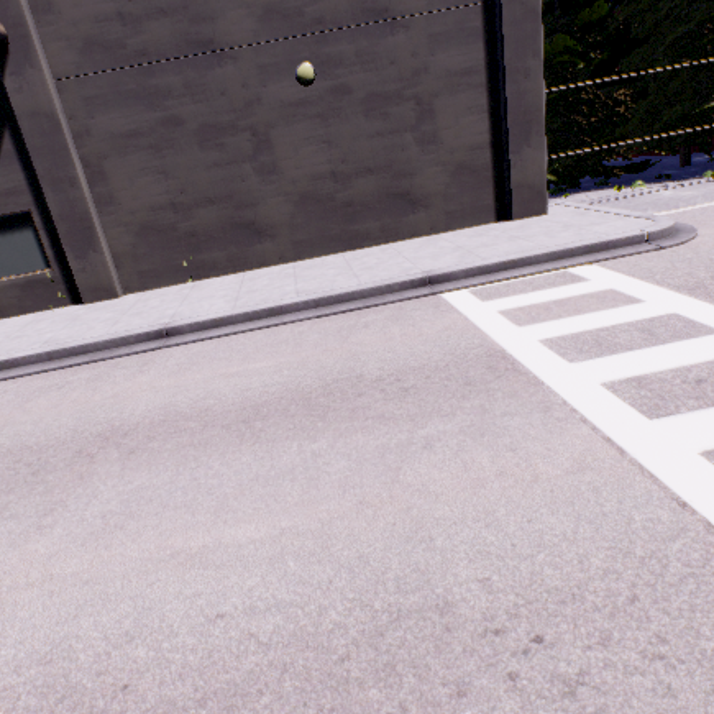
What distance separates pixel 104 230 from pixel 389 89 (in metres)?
7.61

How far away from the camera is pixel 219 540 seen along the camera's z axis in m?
4.25

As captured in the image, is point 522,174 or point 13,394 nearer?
point 13,394

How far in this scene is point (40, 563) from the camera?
4.31 meters

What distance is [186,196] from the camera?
12448mm

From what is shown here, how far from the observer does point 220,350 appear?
8.68 metres

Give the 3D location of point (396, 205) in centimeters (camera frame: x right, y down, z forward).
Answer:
(97, -382, 1324)

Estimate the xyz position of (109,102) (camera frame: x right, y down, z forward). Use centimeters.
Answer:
(-560, -574, 1152)

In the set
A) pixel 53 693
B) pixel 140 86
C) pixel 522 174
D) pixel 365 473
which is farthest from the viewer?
pixel 522 174

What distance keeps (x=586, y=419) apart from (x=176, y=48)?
1150 centimetres

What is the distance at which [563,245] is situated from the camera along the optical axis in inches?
404

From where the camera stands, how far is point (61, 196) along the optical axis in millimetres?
11837

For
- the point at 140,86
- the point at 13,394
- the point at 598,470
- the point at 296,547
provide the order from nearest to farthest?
the point at 296,547 < the point at 598,470 < the point at 13,394 < the point at 140,86

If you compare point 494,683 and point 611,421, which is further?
point 611,421

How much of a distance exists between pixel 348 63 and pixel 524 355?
349 inches

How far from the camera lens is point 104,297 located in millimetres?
12780

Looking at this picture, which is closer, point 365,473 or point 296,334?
point 365,473

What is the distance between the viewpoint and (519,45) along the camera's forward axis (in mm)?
12128

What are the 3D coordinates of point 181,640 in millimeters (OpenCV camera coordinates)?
(-1149, 1844, 3393)

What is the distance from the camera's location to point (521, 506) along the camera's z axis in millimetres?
4104

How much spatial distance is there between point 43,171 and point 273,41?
597 centimetres

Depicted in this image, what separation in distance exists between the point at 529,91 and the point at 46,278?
12507mm

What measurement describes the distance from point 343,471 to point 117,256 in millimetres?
10371
